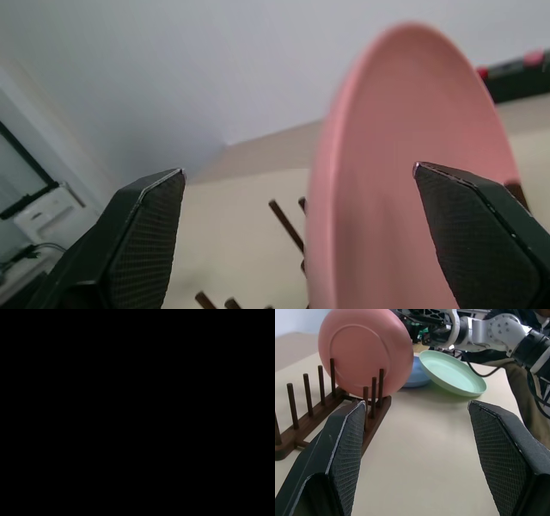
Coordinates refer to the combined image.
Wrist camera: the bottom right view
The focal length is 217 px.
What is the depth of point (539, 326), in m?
1.112
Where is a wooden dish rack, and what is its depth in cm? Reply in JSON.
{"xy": [321, 416], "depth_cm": 37.6}
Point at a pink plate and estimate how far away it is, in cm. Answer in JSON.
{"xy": [363, 348], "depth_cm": 37.0}
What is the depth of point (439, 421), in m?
0.416
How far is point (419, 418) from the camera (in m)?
0.418
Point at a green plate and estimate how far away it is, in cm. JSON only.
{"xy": [451, 371], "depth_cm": 62.8}
